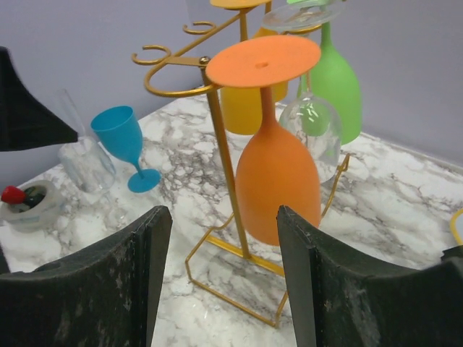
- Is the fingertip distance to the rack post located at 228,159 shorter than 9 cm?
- no
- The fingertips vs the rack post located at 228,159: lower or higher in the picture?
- lower
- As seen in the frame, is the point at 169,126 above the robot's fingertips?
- yes
